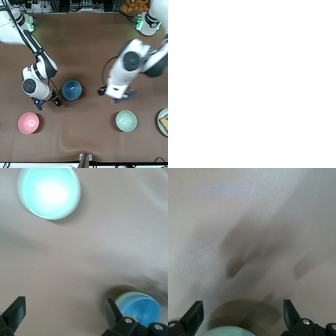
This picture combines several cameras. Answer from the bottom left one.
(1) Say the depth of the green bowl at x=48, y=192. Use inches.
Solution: About 13.9 in.
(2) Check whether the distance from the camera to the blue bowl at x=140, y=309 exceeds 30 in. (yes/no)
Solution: No.
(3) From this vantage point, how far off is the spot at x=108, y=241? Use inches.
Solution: About 15.9 in.
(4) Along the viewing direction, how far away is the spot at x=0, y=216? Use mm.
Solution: About 361 mm.
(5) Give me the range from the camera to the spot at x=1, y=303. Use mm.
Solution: About 402 mm.
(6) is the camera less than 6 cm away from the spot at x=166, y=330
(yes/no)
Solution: No.
